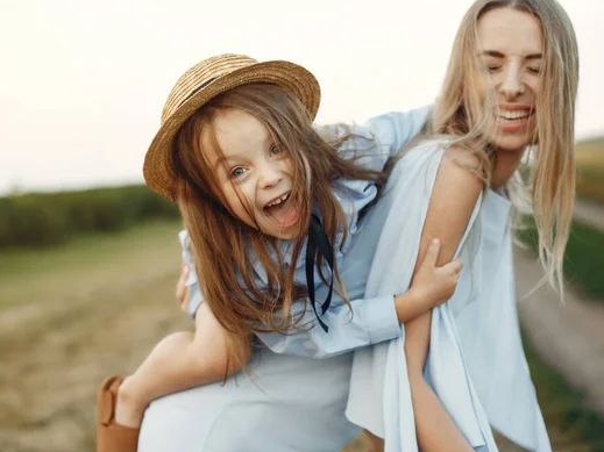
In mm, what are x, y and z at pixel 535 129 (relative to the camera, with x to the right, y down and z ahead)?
(688, -284, 2251)

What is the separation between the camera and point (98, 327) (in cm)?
612

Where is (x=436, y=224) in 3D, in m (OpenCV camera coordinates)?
(0.38, 0.00, 2.16)

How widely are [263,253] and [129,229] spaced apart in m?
7.15

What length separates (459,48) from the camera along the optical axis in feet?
7.56

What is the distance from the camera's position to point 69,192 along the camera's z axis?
27.0 feet

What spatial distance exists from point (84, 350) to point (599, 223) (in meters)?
4.29

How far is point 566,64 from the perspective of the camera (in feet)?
7.21

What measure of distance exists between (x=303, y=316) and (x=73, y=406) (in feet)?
9.61

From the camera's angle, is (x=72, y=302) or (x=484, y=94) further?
(x=72, y=302)

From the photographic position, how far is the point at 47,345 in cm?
574

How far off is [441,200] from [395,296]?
11.9 inches

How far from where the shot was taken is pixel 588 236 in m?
6.42

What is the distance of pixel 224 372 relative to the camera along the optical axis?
2.32 m

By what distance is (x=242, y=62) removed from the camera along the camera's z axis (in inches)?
79.8

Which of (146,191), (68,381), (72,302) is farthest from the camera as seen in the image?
(146,191)

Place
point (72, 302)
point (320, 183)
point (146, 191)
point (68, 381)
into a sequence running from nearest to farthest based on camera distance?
point (320, 183) < point (68, 381) < point (72, 302) < point (146, 191)

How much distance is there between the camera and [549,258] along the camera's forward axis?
2.46 meters

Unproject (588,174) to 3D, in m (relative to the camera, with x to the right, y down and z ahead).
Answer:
(2.52, -0.45, 6.74)

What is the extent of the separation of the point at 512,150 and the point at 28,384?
375 cm

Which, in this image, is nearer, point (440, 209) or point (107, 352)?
point (440, 209)

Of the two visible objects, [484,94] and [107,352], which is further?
[107,352]

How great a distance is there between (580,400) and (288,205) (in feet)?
8.91
